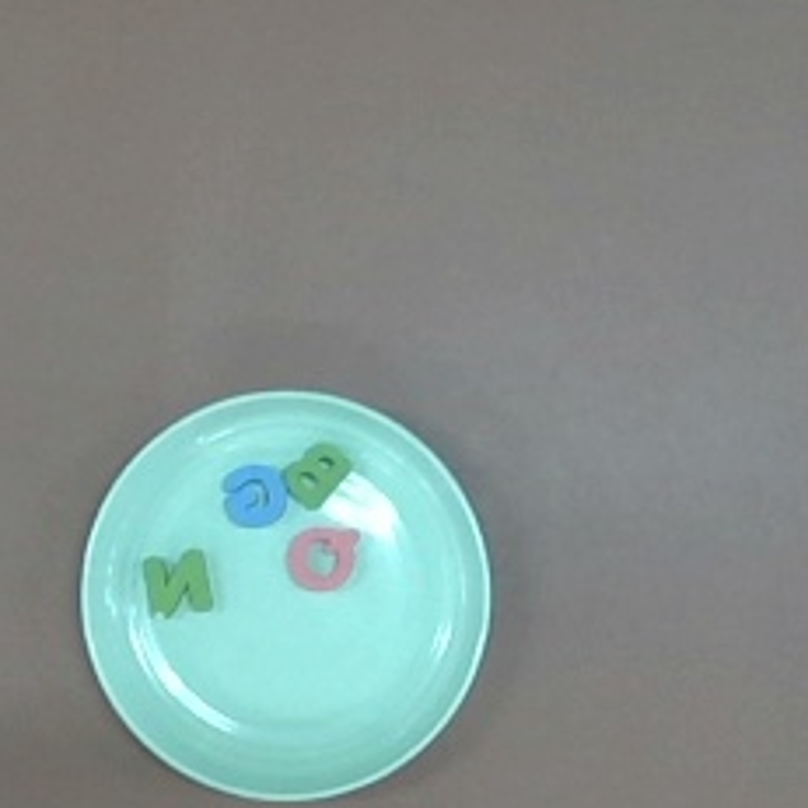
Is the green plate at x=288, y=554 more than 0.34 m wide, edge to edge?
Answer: No
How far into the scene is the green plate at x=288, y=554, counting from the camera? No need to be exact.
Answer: Approximately 0.67 m
